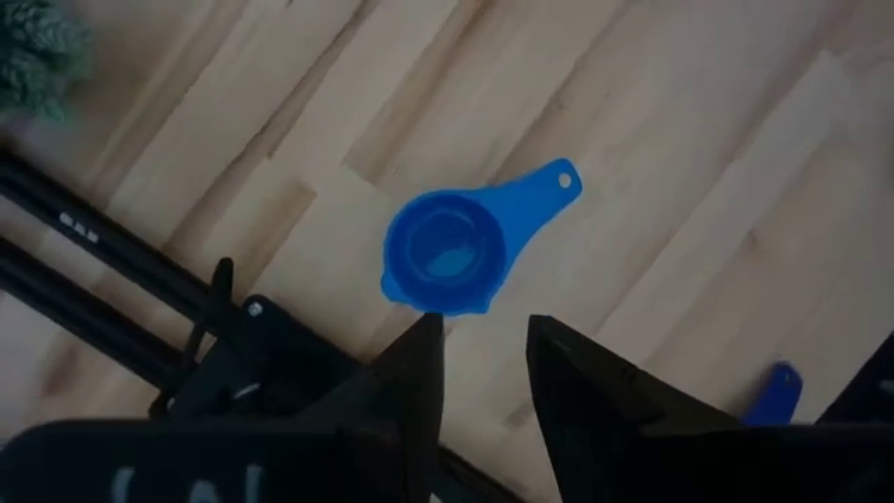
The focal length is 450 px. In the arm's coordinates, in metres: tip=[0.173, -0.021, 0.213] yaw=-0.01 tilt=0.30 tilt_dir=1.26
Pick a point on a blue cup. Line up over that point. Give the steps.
Blue cup: pixel (454, 252)
Going straight down, the gripper lands at: (437, 263)
Offset right in the picture: about 0.013 m
Offset up in the picture: about 0.007 m
Picture right, in the arm's axes = (cos(yaw), sin(yaw)) = (cos(-0.01), sin(-0.01)) = (1.000, -0.010)
Picture up, in the arm's axes = (-sin(yaw), cos(yaw)) = (0.010, 1.000)
Move = offset right * picture right + offset up * picture up = 0.013 * (1.000, -0.010) + 0.007 * (0.010, 1.000) = (0.013, 0.007) m
Goal = tip + move = (0.173, -0.021) + (0.013, 0.007) = (0.186, -0.014) m
Distance to move = sqrt(0.013^2 + 0.007^2) = 0.015 m
Lined up to begin with (within 0.02 m)? 0.015 < 0.02, so yes
